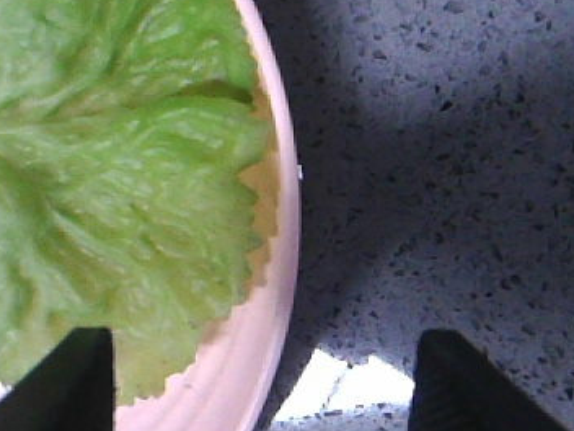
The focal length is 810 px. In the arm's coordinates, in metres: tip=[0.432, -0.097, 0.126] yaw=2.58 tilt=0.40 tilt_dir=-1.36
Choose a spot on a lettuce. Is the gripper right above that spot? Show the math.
Lettuce: at (23, 126)
Spot straight below the gripper: (347, 294)
Error right in the image ≈ -0.071 m
Error up in the image ≈ 0.037 m
Image right, in the arm's axes = (cos(yaw), sin(yaw)) = (cos(2.58), sin(2.58)) = (-0.846, 0.533)
Image up, in the arm's axes = (-sin(yaw), cos(yaw)) = (-0.533, -0.846)
Move = error right × image right + error up × image up = -0.071 × (-0.846, 0.533) + 0.037 × (-0.533, -0.846) = (0.040, -0.069) m
New position = tip + move = (0.432, -0.097) + (0.040, -0.069) = (0.472, -0.166) m
Distance to move = √(0.040² + (-0.069)²) = 0.080 m
Lined up (within 0.02 m)? 0.080 ≥ 0.02, so no
